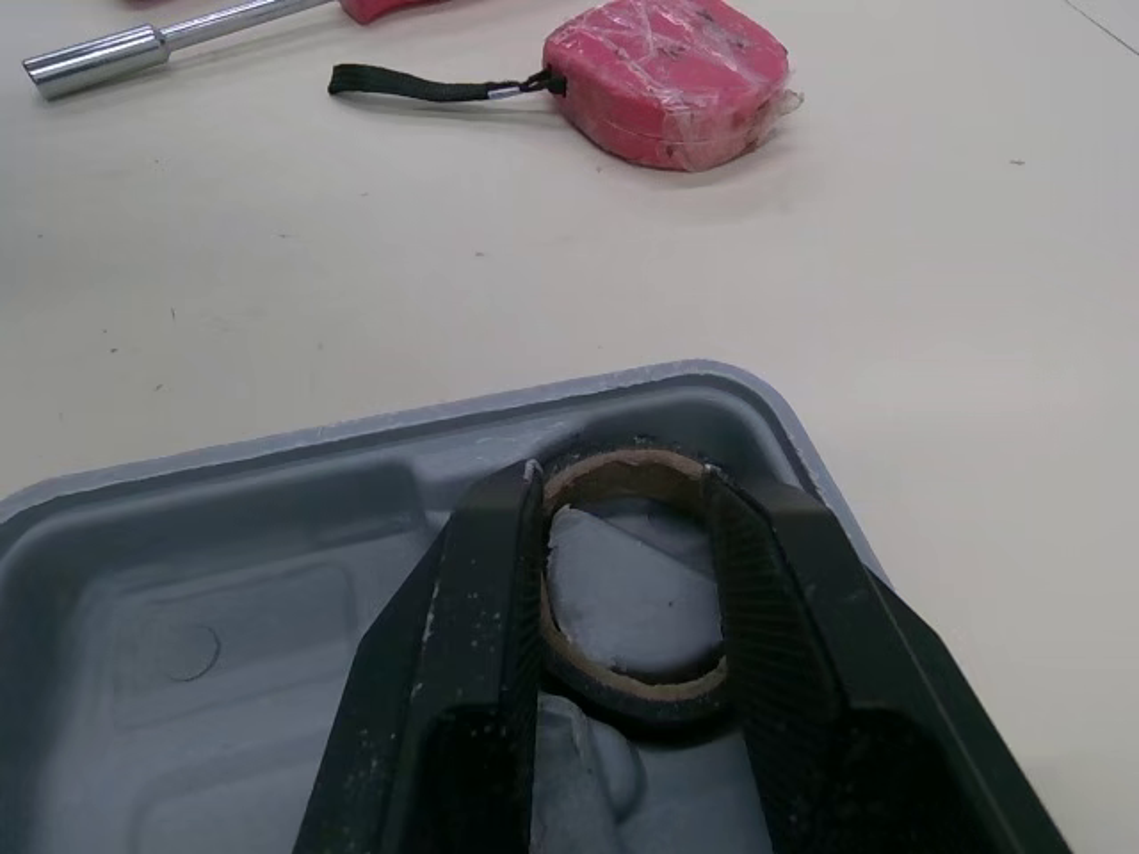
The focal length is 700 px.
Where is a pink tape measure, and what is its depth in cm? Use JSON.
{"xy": [673, 84], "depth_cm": 16.5}
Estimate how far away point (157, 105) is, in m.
0.19
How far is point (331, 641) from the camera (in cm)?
9.8
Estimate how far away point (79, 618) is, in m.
0.10
